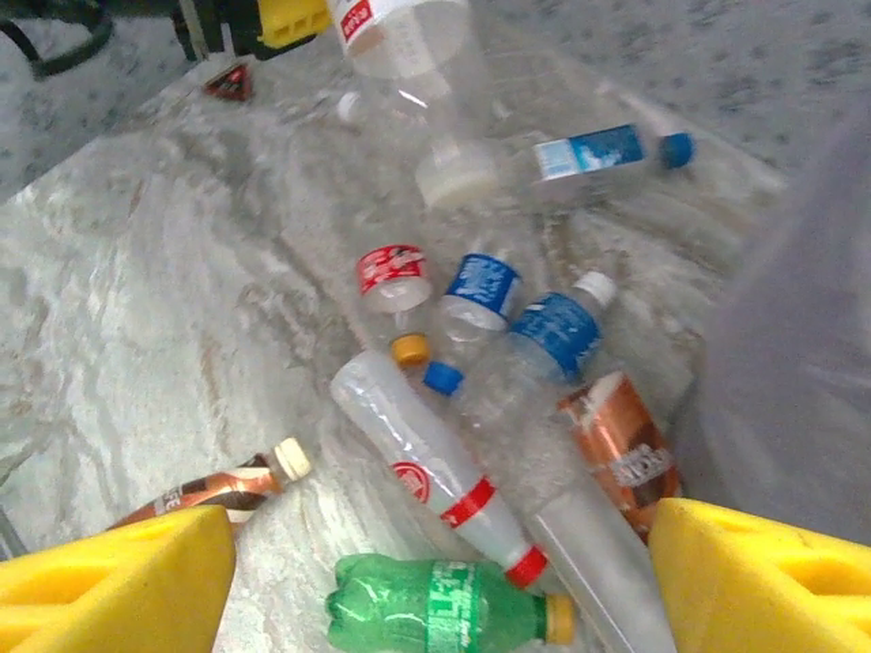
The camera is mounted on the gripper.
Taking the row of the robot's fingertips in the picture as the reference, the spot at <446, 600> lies below it.
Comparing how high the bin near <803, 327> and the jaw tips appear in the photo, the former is higher.
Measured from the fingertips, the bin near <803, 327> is 14.1 centimeters away.
